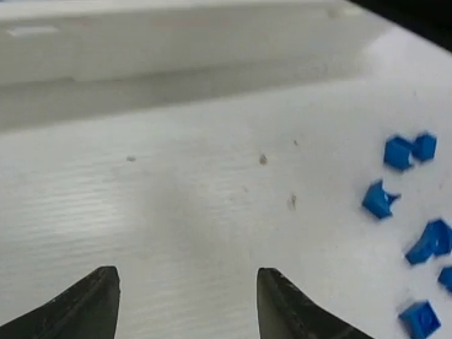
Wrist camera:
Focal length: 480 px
Query: A person stands in front of the camera, facing it. Which of their hands, right or left, is farther from the small blue brick located at x=397, y=148?
Result: right
Query: Using screen coordinates where y increases downward, is the dy needed to move a cursor from the tiny blue block located at x=421, y=322 to the small blue brick located at x=397, y=148 negative or positive?
Result: negative
